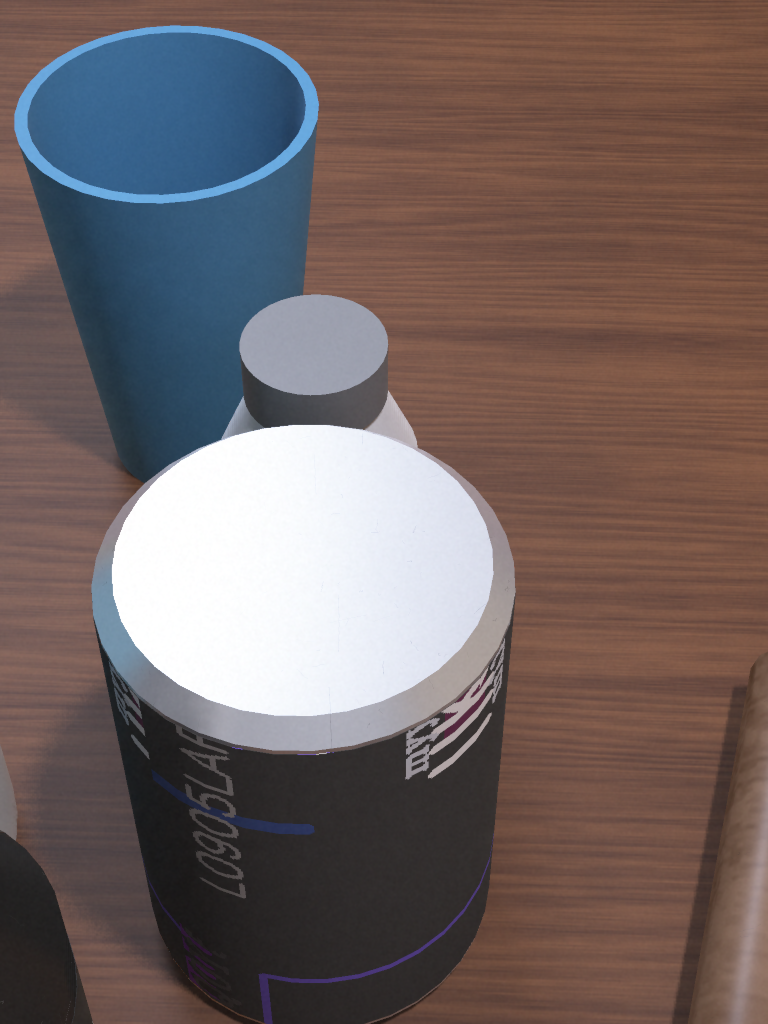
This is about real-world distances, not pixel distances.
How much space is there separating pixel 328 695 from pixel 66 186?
0.501 ft

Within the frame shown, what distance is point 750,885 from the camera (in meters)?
0.348

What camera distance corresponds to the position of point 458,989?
1.178ft

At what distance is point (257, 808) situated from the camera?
11.29 inches

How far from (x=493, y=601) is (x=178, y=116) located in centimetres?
19.4

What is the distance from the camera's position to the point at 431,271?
51.6cm

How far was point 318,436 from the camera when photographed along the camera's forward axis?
31.4cm

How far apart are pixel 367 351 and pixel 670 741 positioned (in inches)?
5.00

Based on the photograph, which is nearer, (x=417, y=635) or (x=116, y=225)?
(x=417, y=635)

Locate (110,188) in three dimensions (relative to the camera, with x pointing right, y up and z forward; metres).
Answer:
(-0.070, 0.082, 0.433)

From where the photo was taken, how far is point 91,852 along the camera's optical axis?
381 mm

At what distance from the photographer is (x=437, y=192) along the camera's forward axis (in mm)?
541

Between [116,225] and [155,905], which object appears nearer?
[155,905]

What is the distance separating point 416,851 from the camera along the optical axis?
1.006 feet

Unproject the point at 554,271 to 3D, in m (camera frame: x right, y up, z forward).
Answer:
(0.052, 0.073, 0.515)

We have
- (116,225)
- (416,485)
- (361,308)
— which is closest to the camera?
(416,485)

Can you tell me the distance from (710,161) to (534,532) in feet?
0.570

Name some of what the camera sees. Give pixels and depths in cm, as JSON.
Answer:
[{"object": "cup", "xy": [179, 251], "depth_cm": 38.0}]
